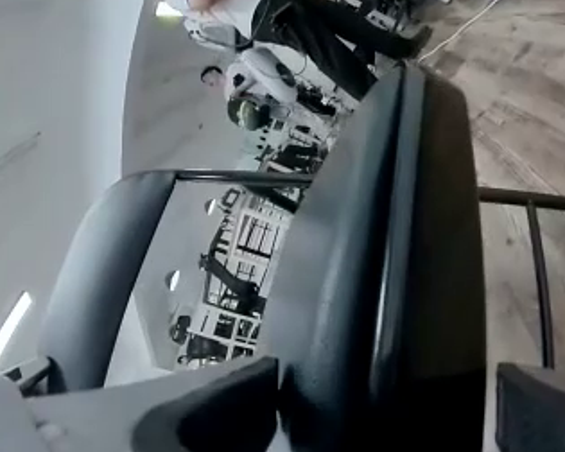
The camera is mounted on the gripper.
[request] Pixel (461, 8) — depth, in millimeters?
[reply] I'd estimate 985 mm.
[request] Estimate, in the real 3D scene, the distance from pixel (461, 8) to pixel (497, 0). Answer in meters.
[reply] Somewhere around 0.409 m.
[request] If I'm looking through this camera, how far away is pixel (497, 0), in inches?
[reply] 26.2 in from the camera.
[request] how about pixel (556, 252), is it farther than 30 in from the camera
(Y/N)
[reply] N
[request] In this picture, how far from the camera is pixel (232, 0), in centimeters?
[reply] The camera is 129.6 cm from pixel (232, 0).
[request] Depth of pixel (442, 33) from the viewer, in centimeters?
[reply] 113.5 cm.
